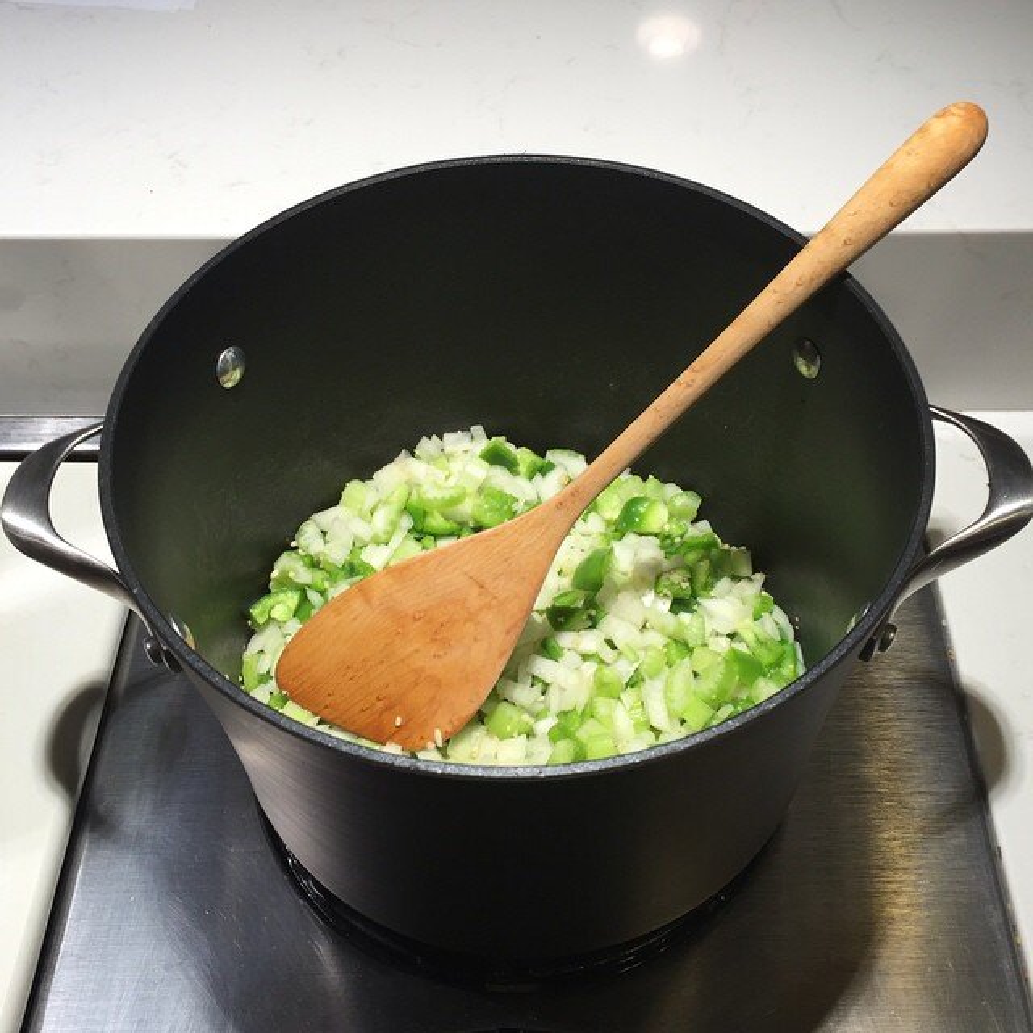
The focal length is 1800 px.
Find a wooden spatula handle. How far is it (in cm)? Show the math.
Pixel: (804, 280)
Opposite edges: (559, 506), (978, 108)
Apparent span = √((978 − 559)² + (506 − 108)²) = 578 px
Actual span ≈ 17.8 cm
Distance = focal length × actual span / apparent span = 1800 × 17.8 / 578 = 55.4 cm
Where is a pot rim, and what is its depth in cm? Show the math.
Pixel: (577, 767)
Opposite edges: (105, 522), (932, 496)
Apparent span = √((932 − 105)² + (522 − 496)²) = 827 px
Actual span ≈ 22.9 cm
Distance = focal length × actual span / apparent span = 1800 × 22.9 / 827 = 49.8 cm
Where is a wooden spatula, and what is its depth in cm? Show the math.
Pixel: (499, 573)
Opposite edges: (325, 719), (978, 113)
Apparent span = √((978 − 325)² + (719 − 113)²) = 891 px
Actual span ≈ 30.2 cm
Distance = focal length × actual span / apparent span = 1800 × 30.2 / 891 = 61.0 cm
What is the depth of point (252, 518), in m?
0.682
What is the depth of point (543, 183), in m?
0.626
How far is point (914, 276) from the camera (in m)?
0.724
